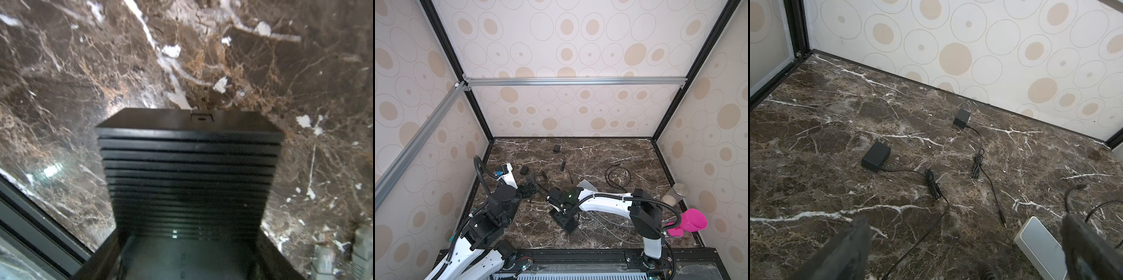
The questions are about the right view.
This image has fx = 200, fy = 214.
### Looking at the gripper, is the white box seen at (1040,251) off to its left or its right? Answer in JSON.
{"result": "right"}

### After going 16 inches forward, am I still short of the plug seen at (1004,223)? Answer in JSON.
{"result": false}

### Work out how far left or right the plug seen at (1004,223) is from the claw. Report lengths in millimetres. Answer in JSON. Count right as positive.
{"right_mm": 89}

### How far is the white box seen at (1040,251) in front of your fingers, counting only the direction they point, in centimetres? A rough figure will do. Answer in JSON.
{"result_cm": 18}

